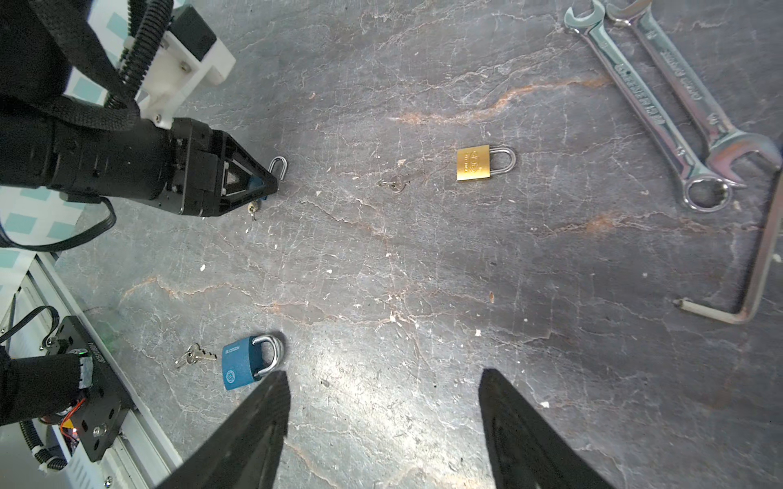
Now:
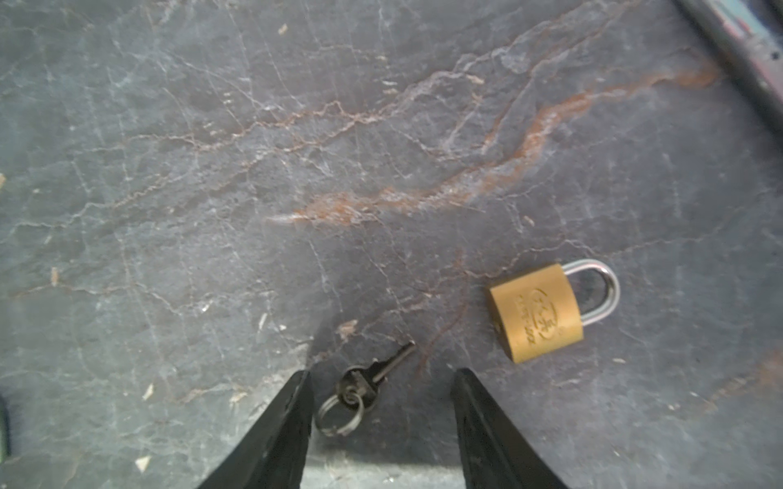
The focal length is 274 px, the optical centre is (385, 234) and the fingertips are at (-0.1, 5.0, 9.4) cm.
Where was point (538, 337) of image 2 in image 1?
[469, 171]
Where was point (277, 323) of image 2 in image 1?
[377, 155]
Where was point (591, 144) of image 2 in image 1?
[528, 106]
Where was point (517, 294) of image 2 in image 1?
[465, 153]
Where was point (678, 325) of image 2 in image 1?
[547, 192]
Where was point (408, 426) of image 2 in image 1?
[410, 204]
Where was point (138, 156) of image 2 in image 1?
[354, 92]
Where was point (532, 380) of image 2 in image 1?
[467, 199]
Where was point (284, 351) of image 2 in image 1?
[376, 165]
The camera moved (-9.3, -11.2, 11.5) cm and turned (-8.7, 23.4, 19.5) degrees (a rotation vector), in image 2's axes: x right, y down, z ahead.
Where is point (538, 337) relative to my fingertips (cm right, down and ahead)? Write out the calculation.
In image 1: (469, 171)
Lens distortion: small
Without the rotation = (469, 171) rotated by (8.7, -23.4, -19.5) degrees = (324, 121)
Disparity in y = 121 − 337 = -216 px
Pixels from centre = 121 − 234 = -113 px
Depth = (focal length × move down − pixels from centre × move ahead) ÷ disparity = (274 × (-11.2) − (-113) × 11.5) ÷ (-216) = (-3068.8 − (-1299.5)) ÷ (-216) = -1769.3 ÷ (-216) = 8.2 cm
Right of the camera ≈ 4.6 cm
Down from the camera ≈ 2.9 cm
From the fingertips = (right, down, depth) − fingertips = (4.6, 2.9, 8.2) − (-0.1, 5.0, 9.4) = (4.7, -2.1, -1.2) cm
Between the fingers? no
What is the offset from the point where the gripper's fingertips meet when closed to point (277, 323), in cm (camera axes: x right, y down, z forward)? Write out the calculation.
In image 1: (377, 155)
Lens distortion: small, but non-square pixels can throw off triangulation
Depth by eye ≈ 10.0 cm
Right of the camera = (x − centre x) × depth ÷ focal length = (277 − 385) × 10.0 ÷ 274 = -3.9 cm
Down from the camera = (y − centre y) × depth ÷ focal length = (323 − 234) × 10.0 ÷ 274 = 3.2 cm
From the fingertips = (right, down, depth) − fingertips = (-3.9, 3.2, 10.0) − (-0.1, 5.0, 9.4) = (-3.8, -1.8, 0.6) cm
Between the fingers? maybe
